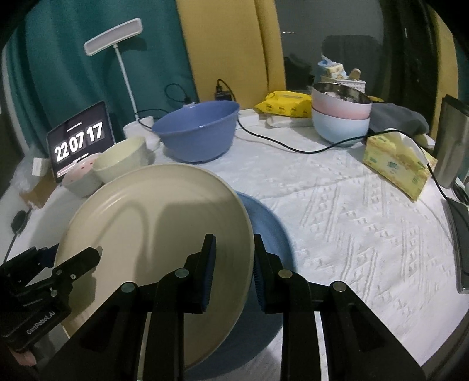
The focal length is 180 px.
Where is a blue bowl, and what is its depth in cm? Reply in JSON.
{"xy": [198, 132], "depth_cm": 24.8}
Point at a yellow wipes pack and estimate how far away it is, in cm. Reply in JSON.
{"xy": [287, 103], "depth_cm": 36.7}
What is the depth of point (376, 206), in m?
0.179
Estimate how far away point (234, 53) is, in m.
0.341
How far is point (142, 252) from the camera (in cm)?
14.7
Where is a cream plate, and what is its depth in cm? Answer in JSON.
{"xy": [152, 217], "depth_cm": 16.5}
